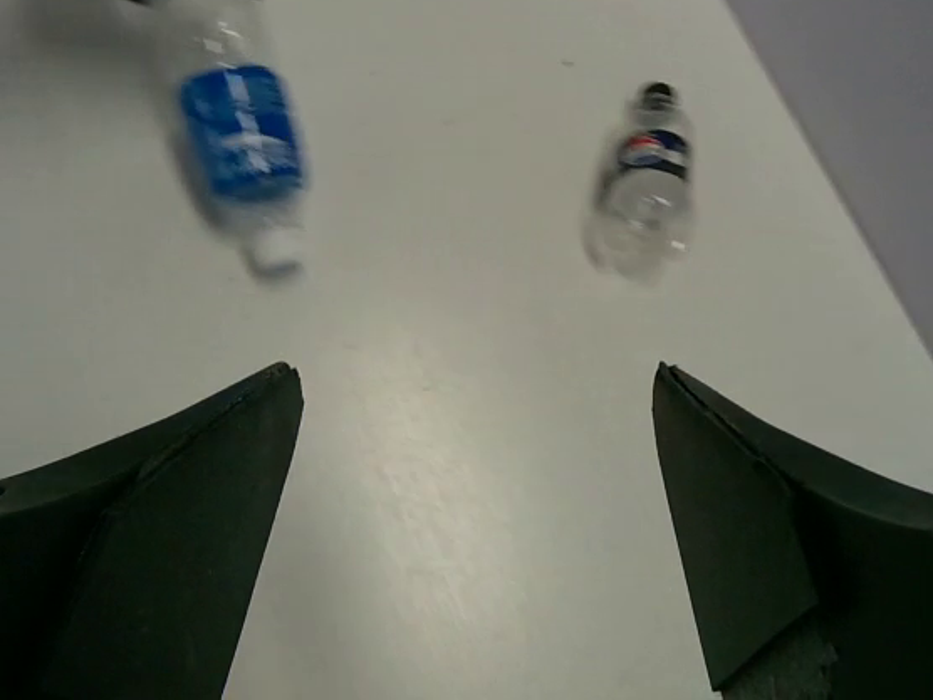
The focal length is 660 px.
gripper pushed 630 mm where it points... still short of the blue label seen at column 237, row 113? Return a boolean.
false

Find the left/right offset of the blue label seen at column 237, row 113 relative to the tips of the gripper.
158 mm to the left

